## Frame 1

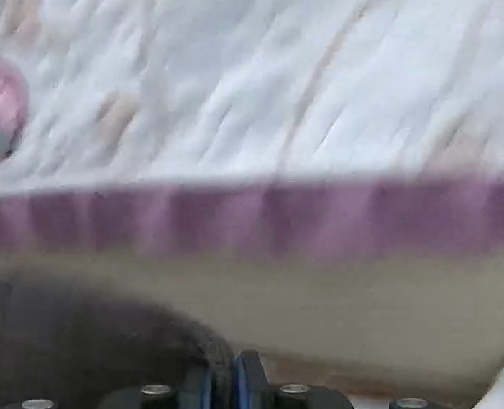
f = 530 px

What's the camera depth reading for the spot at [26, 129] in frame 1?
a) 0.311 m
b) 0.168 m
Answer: a
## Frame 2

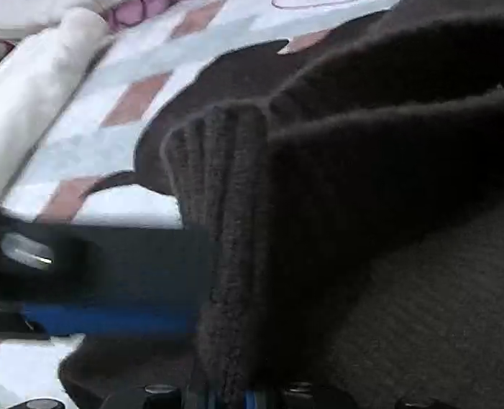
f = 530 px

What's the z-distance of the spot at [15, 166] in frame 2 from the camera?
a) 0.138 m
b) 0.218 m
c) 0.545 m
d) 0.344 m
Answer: c
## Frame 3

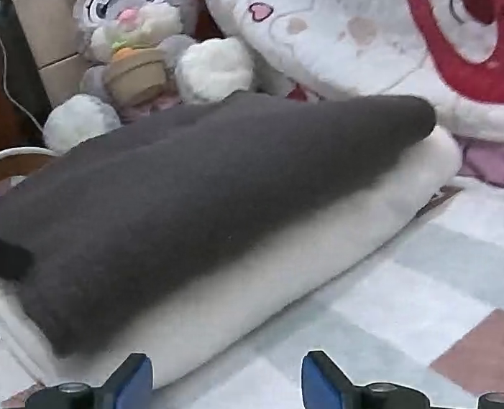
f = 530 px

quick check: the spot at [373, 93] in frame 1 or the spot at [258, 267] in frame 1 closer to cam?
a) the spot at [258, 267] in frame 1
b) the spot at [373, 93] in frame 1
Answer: b
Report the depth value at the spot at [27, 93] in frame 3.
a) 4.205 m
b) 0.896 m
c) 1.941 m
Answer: b
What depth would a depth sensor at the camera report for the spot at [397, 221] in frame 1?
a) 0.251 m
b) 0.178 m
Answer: a
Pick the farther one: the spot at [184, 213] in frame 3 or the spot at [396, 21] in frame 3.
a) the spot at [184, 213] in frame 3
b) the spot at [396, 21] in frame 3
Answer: b
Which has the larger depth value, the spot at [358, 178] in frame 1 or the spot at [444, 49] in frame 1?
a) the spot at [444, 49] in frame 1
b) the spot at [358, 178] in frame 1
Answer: b
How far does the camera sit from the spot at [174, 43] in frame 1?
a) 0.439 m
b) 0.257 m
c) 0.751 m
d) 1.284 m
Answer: b
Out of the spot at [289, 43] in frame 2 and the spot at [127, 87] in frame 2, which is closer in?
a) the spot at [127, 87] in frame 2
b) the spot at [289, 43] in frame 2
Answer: b
